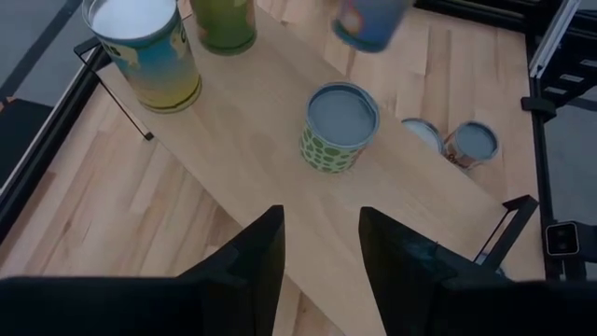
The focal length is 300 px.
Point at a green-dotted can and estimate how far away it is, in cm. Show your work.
Pixel: (225, 17)
Edges: (198, 27), (255, 27)
Span in the image = 255 - 198 = 57 px
True span ≈ 6.0 cm
Depth = focal length × true span / span in the image = 300 × 6.0 / 57 = 31.6 cm
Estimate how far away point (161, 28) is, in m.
0.22
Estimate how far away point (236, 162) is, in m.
0.29
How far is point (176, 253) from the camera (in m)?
0.39
